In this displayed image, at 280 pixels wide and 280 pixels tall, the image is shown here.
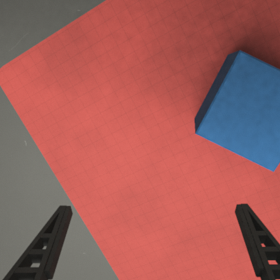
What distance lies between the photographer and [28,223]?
0.879 ft

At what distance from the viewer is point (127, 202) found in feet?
0.790

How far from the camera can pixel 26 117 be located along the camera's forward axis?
0.779 ft

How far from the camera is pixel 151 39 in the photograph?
0.200m

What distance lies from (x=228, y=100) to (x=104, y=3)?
4.82 inches

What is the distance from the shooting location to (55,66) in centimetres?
22.0

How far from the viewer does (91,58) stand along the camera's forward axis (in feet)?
0.698

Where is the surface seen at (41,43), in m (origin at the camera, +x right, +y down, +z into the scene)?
(-0.079, -0.078, 0.217)

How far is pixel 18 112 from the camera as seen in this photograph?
9.35 inches

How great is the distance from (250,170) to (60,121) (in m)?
0.166

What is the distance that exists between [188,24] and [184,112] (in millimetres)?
66

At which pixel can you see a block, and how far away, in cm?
(256, 109), 14.8 cm

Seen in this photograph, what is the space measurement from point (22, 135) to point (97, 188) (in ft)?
0.273

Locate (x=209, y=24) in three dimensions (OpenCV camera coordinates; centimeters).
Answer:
(5.1, -8.4, 19.0)

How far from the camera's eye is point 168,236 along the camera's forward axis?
0.795ft
